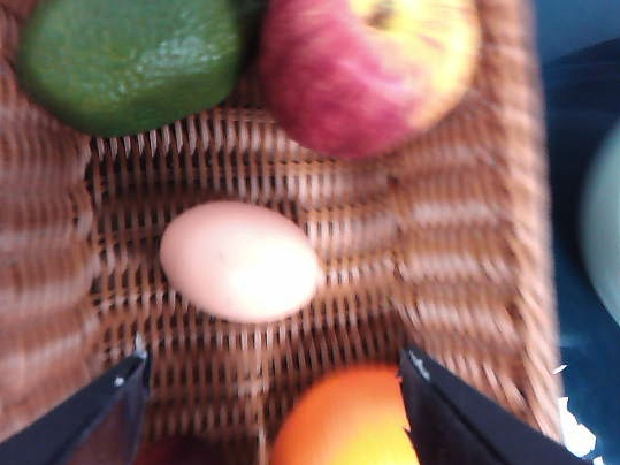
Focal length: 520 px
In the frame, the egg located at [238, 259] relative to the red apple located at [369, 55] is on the left.
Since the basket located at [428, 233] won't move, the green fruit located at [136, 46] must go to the right in the image to meet it.
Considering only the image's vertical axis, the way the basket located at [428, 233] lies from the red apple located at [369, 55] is down.
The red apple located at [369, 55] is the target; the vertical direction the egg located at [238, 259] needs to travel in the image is up.
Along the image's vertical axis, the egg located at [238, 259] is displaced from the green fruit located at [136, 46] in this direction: down.
